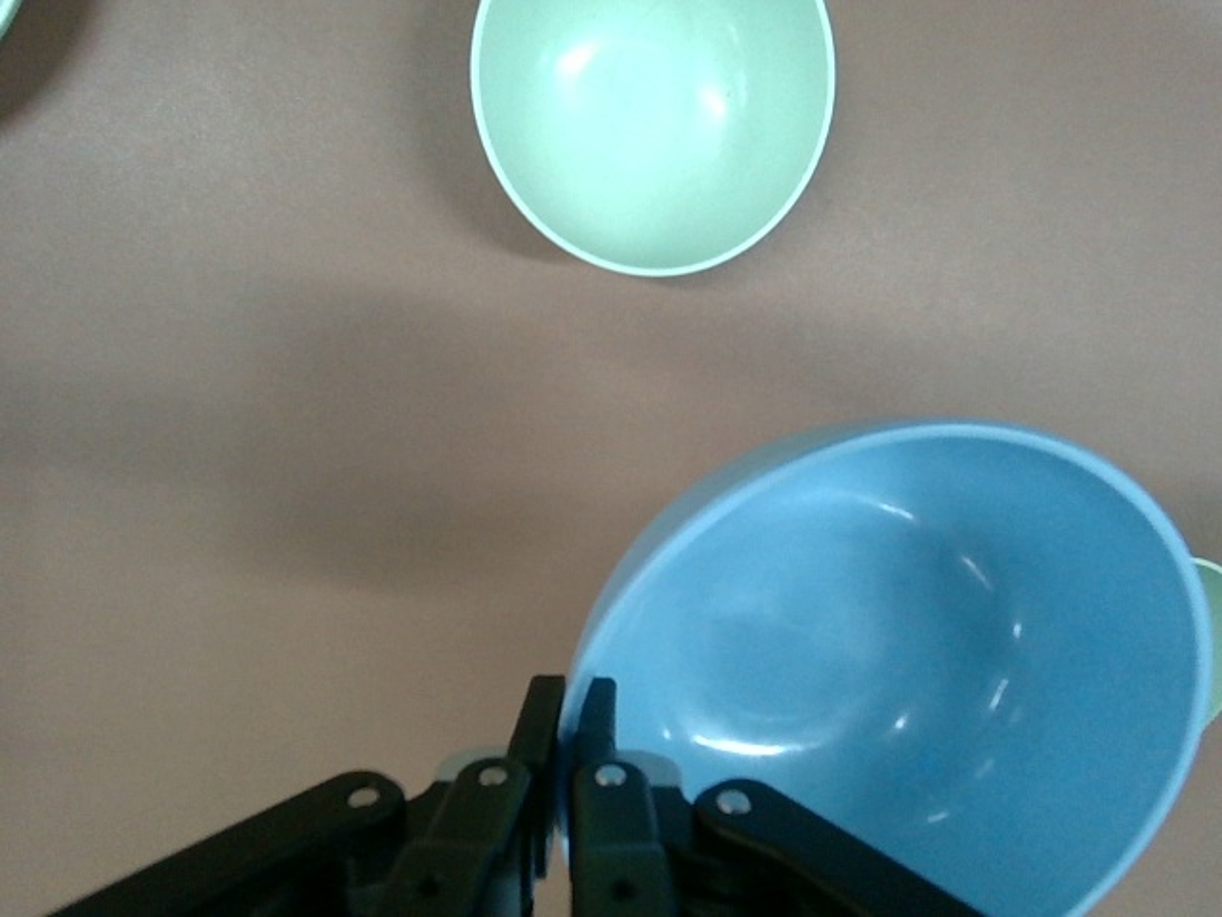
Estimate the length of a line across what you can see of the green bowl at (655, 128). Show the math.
True size ≈ 12.8 cm
Edge pixels: (482, 137), (823, 137)
Size in pixels = 823 - 482 = 341 px
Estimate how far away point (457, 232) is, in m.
0.32
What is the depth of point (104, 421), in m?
0.32
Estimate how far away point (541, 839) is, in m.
0.13
